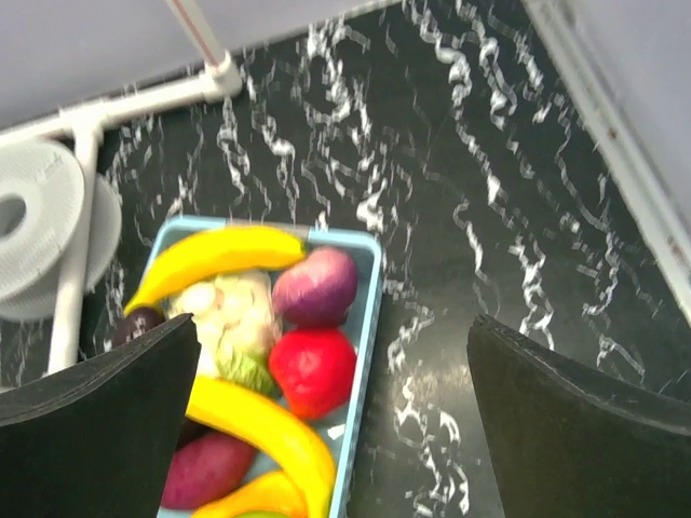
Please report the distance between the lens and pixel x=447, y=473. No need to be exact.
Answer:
0.39 meters
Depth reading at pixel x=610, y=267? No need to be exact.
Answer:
0.42 meters
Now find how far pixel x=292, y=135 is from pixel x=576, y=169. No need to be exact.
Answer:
0.31 meters
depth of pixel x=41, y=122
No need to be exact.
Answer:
0.60 meters
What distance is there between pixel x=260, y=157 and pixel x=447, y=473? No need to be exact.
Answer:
0.38 meters
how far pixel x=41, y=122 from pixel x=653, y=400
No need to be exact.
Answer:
0.72 meters
